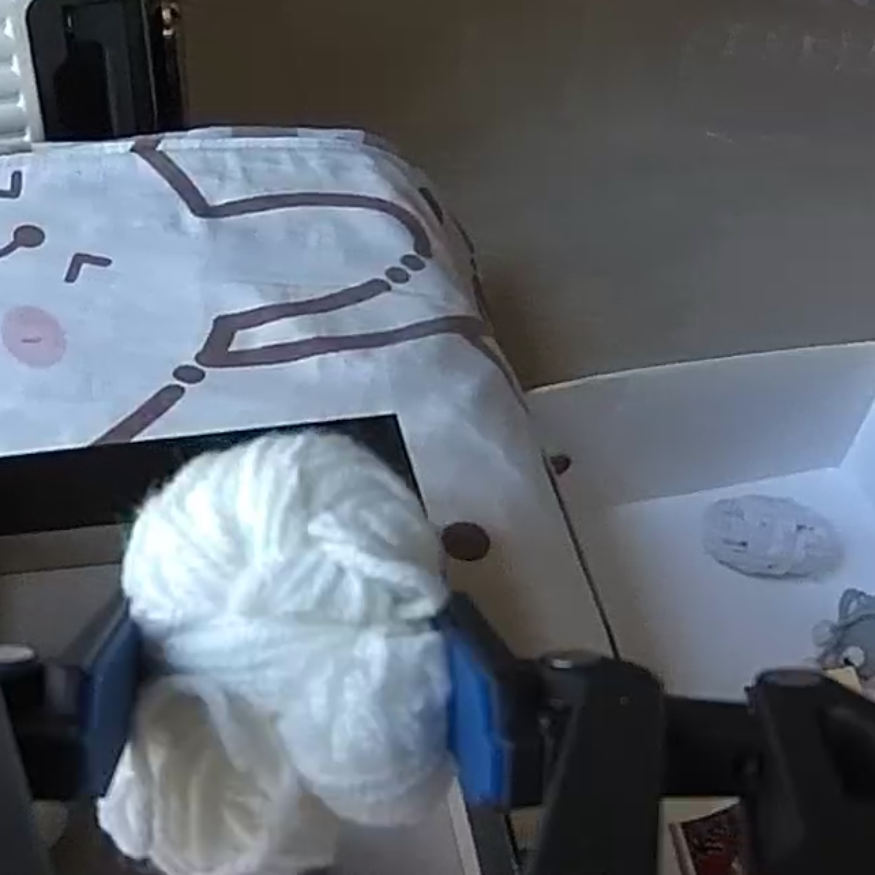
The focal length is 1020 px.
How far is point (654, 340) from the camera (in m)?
0.74
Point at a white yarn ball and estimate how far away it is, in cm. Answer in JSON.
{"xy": [286, 560], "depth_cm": 12.6}
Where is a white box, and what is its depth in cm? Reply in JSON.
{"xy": [847, 431], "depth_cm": 60.3}
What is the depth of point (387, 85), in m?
1.01
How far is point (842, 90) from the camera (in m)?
1.03
